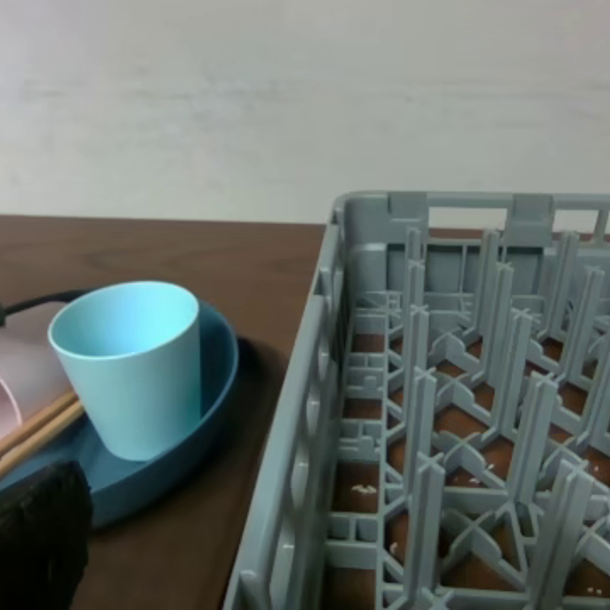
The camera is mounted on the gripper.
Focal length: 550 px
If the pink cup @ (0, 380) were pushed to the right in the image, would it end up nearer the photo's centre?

Yes

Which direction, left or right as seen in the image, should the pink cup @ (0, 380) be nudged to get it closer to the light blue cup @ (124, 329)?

Right

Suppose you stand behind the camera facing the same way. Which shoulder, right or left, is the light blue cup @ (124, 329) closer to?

Left

